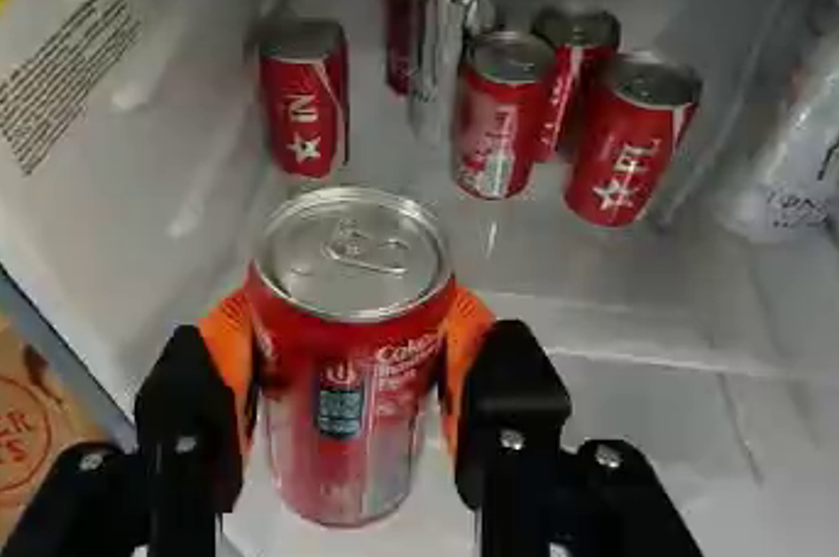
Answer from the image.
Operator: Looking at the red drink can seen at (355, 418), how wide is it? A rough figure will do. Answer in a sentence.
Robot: Edge to edge, the red drink can seen at (355, 418) spans 0.05 meters.
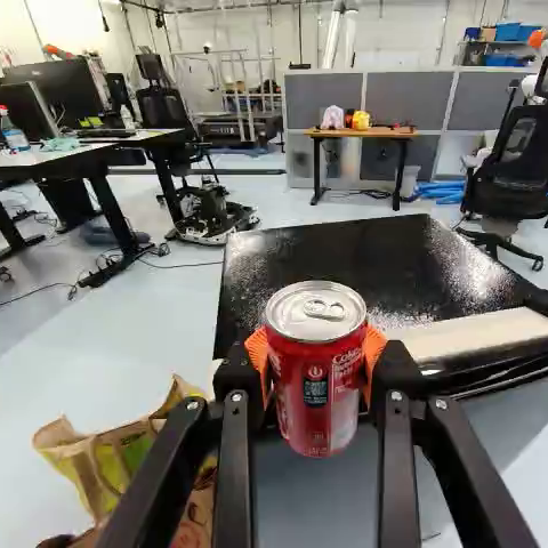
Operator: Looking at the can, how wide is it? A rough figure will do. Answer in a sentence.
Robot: Edge to edge, the can spans 0.05 meters.
